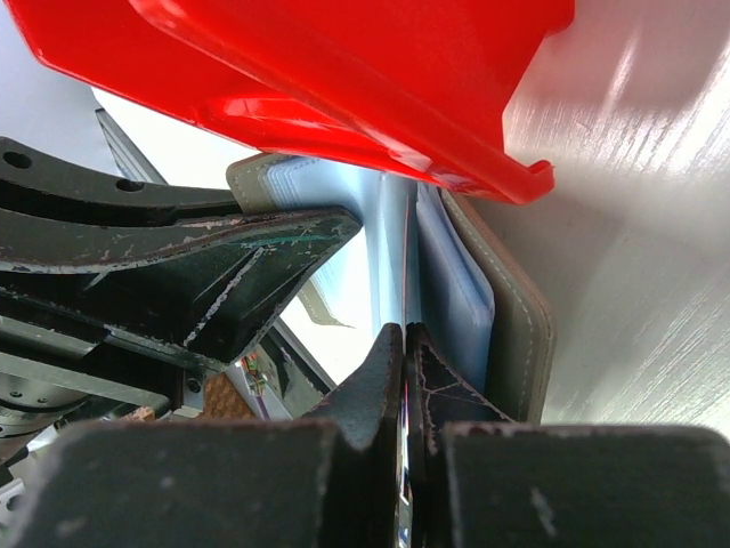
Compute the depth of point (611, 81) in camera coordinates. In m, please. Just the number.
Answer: 0.093
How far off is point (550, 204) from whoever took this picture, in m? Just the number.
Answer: 0.119
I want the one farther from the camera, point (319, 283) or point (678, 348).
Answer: point (319, 283)
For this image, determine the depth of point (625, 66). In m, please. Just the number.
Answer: 0.089
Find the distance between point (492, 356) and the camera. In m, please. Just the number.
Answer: 0.135
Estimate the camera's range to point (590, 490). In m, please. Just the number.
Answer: 0.030
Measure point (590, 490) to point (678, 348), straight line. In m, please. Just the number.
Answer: 0.097
